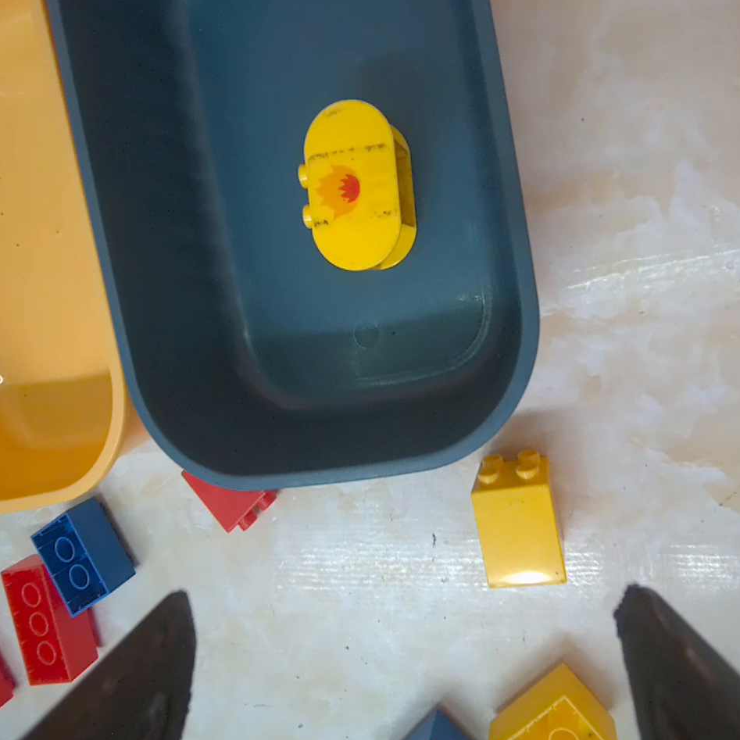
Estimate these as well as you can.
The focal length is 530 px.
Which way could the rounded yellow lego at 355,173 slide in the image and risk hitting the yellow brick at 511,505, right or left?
Right.
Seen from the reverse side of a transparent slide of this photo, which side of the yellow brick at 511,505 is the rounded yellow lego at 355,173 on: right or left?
Right.
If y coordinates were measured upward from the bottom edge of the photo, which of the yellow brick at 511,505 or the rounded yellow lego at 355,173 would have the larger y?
The rounded yellow lego.
